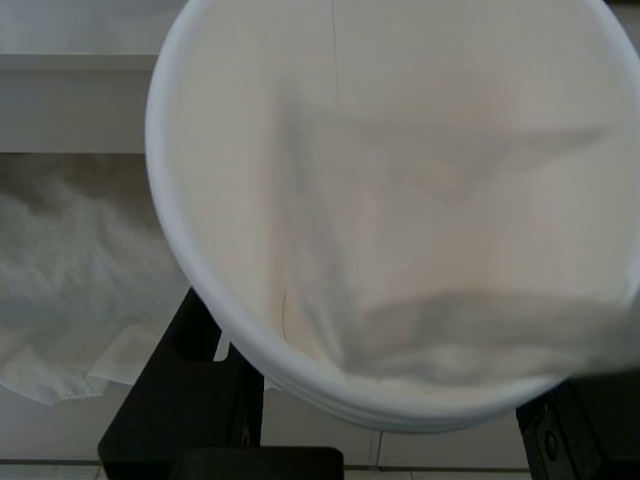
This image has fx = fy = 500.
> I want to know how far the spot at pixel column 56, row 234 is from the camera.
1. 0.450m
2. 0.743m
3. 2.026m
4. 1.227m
2.
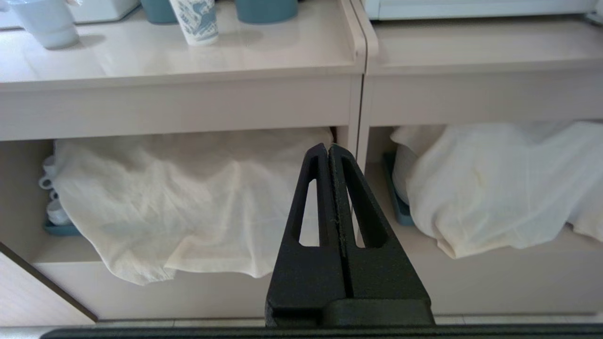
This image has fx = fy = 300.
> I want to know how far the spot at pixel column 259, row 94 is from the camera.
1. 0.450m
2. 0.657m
1.
